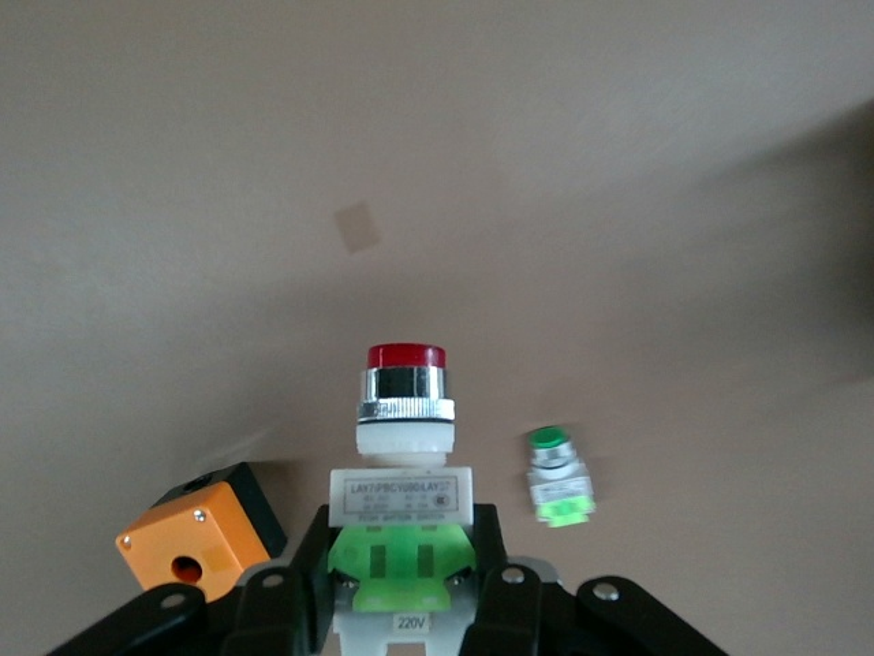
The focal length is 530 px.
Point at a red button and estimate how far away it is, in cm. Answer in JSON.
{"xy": [384, 356], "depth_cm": 15.0}
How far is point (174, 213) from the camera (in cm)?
35.5
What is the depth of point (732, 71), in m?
0.318
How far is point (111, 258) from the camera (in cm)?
36.5
